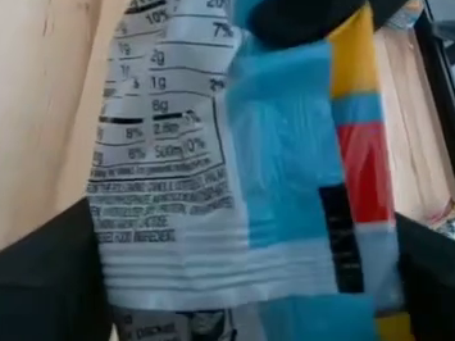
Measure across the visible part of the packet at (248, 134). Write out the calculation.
Real size: about 4.8 cm
Endpoints: (95, 152), (380, 120)
Size in the image = sqrt((380 - 95)^2 + (152 - 120)^2) = 287 px
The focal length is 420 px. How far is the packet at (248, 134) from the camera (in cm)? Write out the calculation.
Depth = focal length * real size / size in the image = 420 * 4.8 / 287 = 7.0 cm
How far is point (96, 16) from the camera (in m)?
0.282
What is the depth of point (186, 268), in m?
0.065
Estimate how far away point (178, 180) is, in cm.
6.7
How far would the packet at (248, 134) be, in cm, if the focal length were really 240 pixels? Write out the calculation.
Depth = focal length * real size / size in the image = 240 * 4.8 / 287 = 4.0 cm
